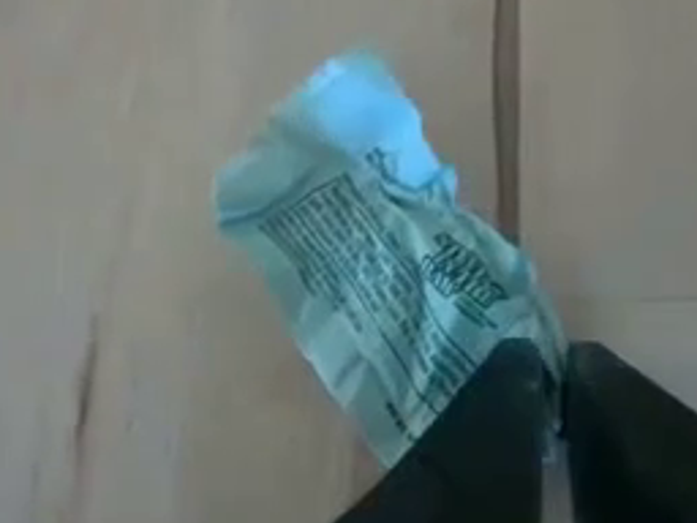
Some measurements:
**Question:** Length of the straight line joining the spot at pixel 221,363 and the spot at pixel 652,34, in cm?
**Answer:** 7.2 centimetres

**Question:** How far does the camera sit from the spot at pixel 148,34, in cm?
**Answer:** 12.7 centimetres

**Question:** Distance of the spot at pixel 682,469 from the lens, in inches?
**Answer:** 2.7 inches

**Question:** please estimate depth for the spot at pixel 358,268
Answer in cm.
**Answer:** 11.3 centimetres

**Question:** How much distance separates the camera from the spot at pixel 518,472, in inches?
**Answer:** 2.8 inches

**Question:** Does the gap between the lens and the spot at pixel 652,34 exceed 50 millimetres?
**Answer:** yes

